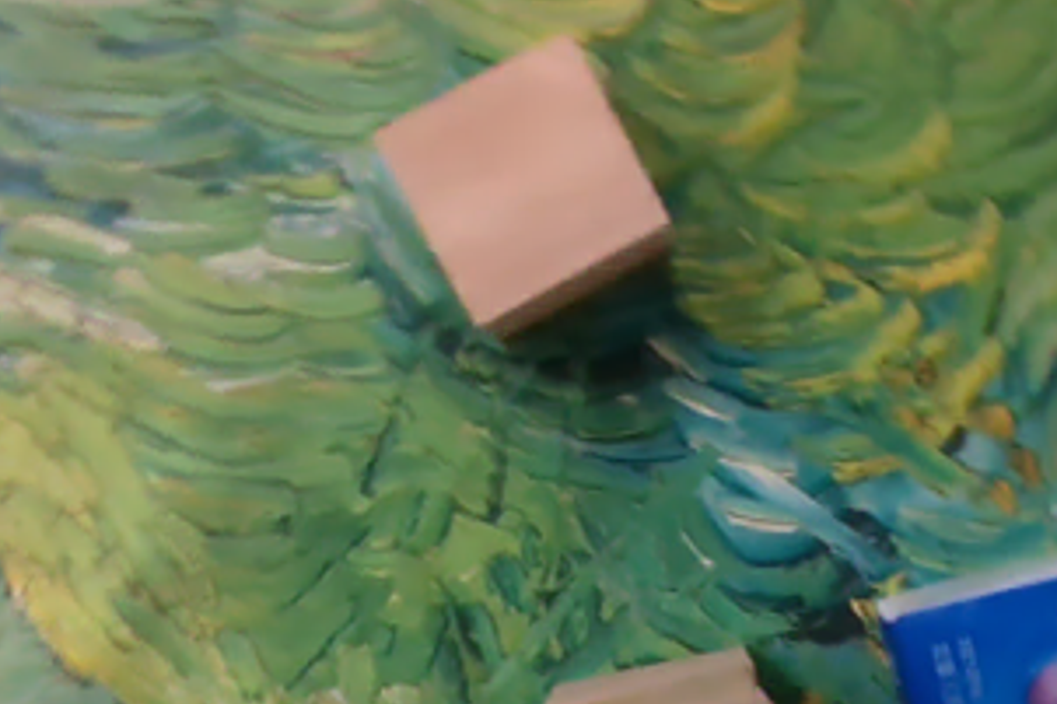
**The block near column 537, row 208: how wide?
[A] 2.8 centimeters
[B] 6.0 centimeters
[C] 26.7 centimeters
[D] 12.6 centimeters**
[B] 6.0 centimeters

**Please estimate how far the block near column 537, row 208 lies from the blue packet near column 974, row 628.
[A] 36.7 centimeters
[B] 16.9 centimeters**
[B] 16.9 centimeters

